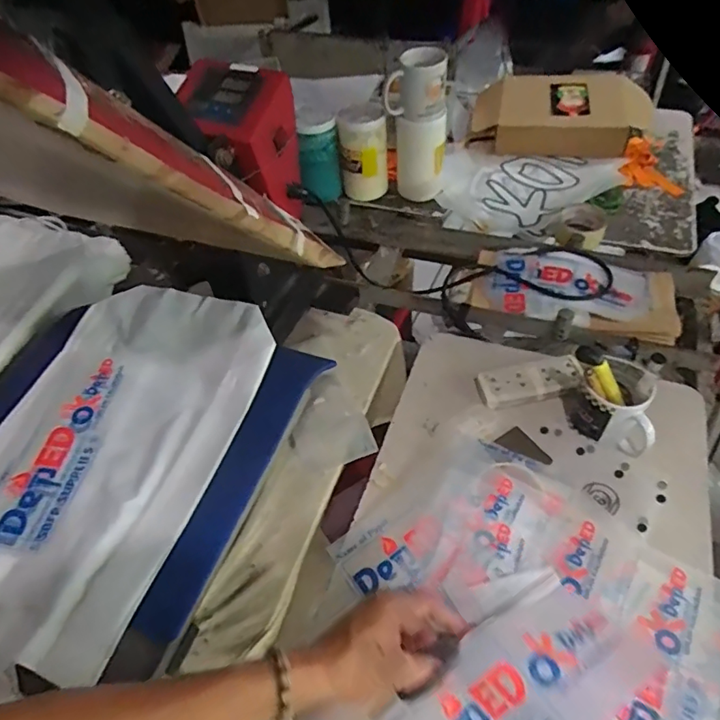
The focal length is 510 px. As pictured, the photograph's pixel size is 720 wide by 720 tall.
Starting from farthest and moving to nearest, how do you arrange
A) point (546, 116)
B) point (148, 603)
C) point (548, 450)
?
point (546, 116) > point (548, 450) > point (148, 603)

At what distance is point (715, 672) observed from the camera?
515 millimetres

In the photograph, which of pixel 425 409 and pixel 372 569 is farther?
pixel 425 409

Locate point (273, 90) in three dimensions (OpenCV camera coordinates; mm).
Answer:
(-103, -321, 606)

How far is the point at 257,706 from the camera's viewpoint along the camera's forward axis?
0.380 meters

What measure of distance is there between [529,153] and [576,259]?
0.327 m

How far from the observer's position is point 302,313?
846 mm

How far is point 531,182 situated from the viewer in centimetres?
102.8

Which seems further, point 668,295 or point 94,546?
point 668,295

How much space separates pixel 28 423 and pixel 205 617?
309 mm

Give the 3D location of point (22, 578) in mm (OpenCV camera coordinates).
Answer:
(-328, 212, 495)

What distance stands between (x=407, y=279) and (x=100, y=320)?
1009mm

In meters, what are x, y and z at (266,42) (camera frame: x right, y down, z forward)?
(-0.295, -1.000, 1.606)

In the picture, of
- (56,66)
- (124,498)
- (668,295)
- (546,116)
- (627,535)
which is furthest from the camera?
(546,116)

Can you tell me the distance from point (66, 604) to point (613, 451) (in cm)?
63.3

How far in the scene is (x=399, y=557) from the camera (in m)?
0.605

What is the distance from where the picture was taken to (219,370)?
61.1 cm

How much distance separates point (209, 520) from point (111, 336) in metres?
0.310

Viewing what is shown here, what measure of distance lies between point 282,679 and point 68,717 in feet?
0.472

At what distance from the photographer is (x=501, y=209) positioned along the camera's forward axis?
989 mm

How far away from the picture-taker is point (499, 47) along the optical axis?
6.335ft

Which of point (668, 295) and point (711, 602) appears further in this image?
point (668, 295)

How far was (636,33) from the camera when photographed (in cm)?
193.8
